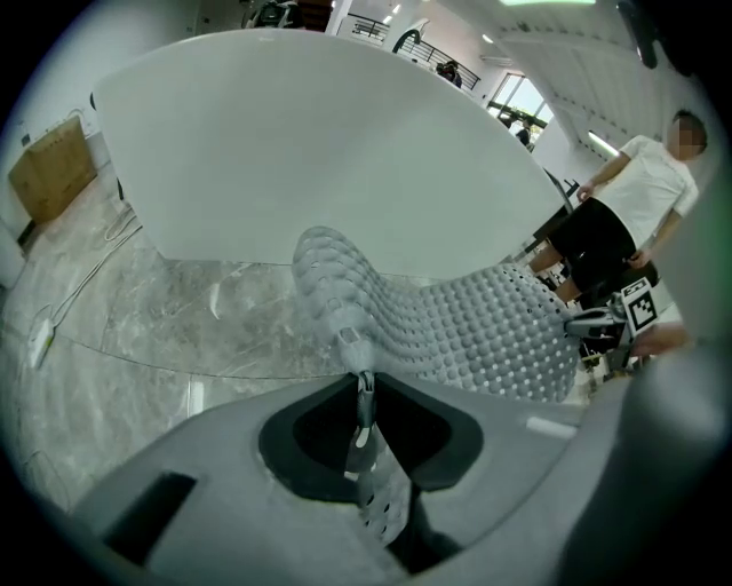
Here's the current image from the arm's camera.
Is pixel [420, 240] more distant from the camera than 100 cm?
no
Estimate depth: pixel [267, 251]. Give it in centimetres.
47 cm
Camera distance of pixel [429, 227] (centimetres)?
48 cm
